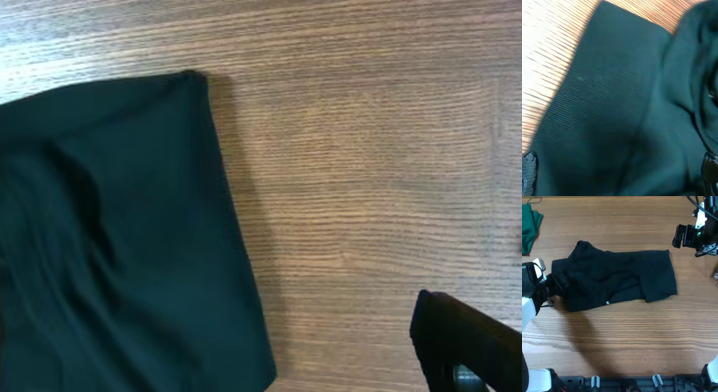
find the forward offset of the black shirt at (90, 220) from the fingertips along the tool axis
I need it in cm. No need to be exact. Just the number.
15
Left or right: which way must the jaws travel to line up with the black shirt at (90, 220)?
left
